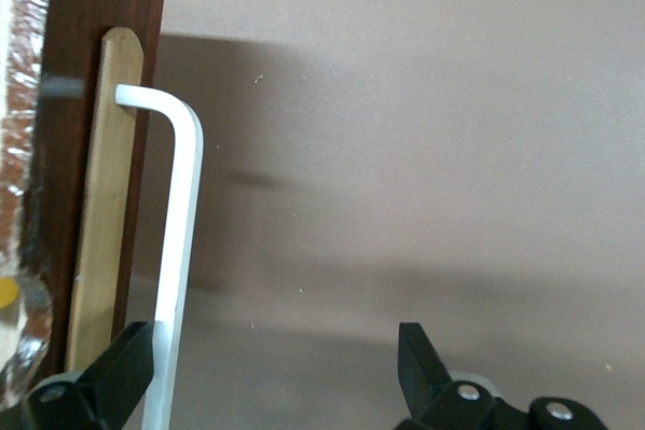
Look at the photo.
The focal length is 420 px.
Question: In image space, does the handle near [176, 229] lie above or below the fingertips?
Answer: Above.

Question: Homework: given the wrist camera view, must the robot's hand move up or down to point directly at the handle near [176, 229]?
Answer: Up.

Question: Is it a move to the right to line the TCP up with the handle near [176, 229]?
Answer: No.

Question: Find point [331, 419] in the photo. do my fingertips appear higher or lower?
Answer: Higher.

